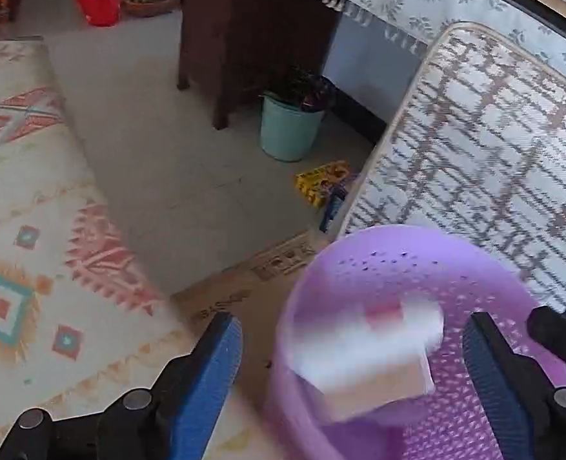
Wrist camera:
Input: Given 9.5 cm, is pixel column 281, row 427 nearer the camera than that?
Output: No.
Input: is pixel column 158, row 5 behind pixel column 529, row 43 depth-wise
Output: Yes.
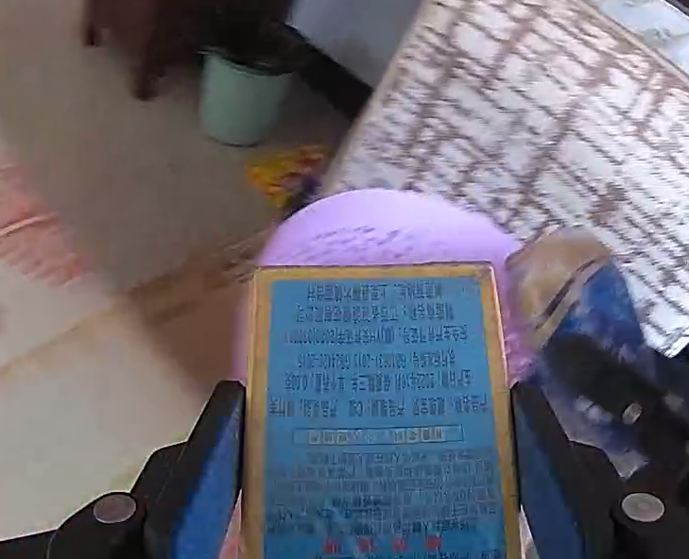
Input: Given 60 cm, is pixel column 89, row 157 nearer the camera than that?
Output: No.
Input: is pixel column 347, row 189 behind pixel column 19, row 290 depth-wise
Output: Yes.
